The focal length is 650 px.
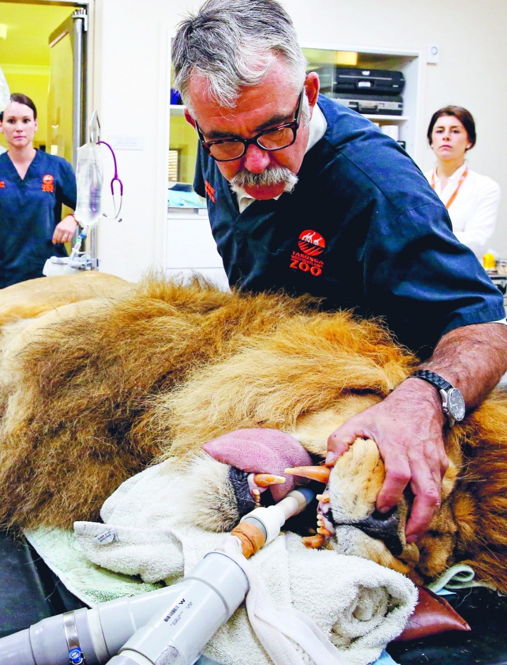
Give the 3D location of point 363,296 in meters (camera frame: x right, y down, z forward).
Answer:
(0.24, -0.08, 1.42)

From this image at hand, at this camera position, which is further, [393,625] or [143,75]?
[143,75]

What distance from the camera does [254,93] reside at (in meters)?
1.26

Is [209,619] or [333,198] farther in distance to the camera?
[333,198]

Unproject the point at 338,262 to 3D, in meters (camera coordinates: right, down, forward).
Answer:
(0.19, -0.16, 1.48)

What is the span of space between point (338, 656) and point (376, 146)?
1083 millimetres

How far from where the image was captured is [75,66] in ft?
16.8

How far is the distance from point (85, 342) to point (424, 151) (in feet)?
16.6

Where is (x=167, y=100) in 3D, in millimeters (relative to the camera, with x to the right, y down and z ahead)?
(-682, -1833, 5133)

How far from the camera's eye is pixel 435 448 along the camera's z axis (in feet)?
3.01

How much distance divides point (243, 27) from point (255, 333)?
0.62m

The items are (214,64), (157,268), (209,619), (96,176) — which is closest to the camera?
(209,619)

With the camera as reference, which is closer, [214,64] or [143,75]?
[214,64]

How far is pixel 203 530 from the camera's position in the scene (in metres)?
0.91

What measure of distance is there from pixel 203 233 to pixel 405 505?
15.3 ft

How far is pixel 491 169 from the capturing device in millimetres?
6125

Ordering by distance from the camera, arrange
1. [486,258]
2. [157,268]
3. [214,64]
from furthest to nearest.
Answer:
1. [486,258]
2. [157,268]
3. [214,64]

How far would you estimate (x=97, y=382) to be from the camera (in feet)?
4.09

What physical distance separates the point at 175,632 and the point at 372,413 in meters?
0.42

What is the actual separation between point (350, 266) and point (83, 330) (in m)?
0.60

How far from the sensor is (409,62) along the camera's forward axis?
569cm

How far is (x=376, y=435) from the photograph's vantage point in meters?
0.90

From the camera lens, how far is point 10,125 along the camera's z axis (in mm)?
3721
